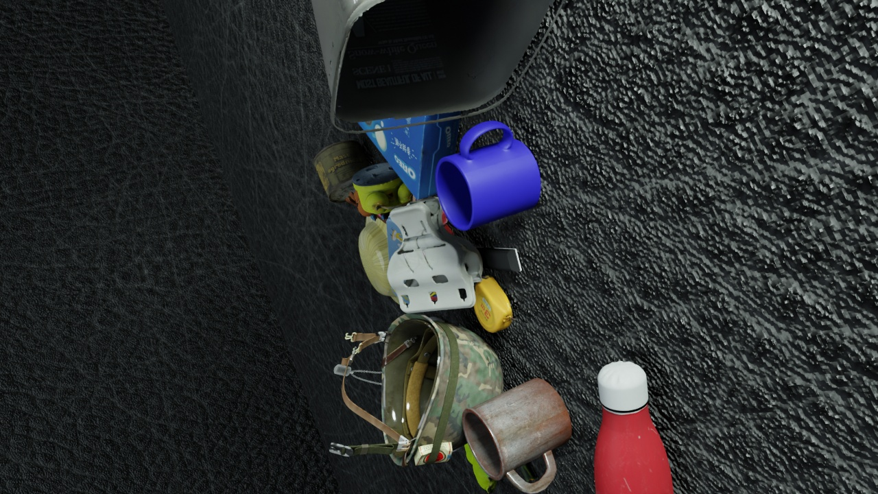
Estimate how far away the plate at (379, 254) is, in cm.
116.4
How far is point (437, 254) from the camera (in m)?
0.773
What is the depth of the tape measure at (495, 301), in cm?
81.0
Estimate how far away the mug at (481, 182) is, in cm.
66.2
